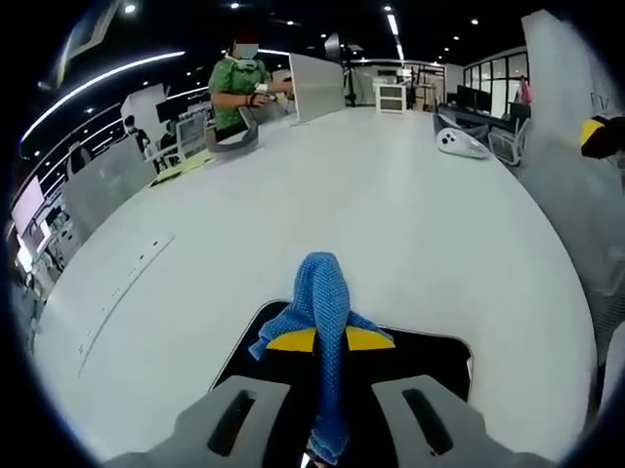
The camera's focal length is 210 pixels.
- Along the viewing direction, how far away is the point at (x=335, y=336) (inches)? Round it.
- The point at (x=335, y=336) sits about 4 in away.
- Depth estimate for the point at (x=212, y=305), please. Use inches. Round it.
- The camera is 6 in from the point at (x=212, y=305).
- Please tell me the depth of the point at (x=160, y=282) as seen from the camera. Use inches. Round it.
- Its depth is about 7 in.
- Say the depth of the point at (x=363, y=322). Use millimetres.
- Depth: 125 mm.
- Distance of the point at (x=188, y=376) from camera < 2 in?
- No.
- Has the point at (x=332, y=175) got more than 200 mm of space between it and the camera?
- Yes.
